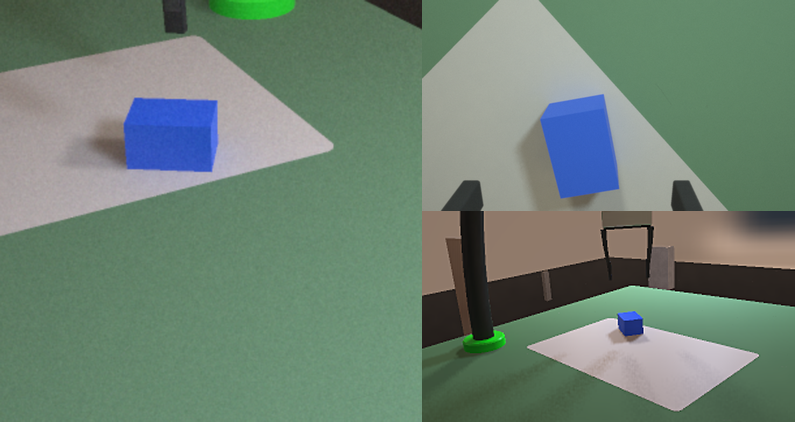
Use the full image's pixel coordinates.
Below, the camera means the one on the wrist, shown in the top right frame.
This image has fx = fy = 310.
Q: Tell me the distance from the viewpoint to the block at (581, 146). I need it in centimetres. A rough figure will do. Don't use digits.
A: Twenty-one centimetres
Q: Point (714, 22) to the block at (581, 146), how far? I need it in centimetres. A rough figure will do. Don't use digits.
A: Thirteen centimetres
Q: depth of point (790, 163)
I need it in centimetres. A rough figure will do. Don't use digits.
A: Twenty-six centimetres
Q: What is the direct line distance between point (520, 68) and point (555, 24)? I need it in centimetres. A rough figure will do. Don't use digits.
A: Four centimetres
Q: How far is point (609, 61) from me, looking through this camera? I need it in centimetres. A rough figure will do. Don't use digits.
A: Twenty-three centimetres
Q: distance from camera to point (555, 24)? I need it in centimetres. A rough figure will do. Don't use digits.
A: Twenty-two centimetres
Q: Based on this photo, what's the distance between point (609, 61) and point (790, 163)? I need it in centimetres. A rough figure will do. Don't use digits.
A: Eighteen centimetres
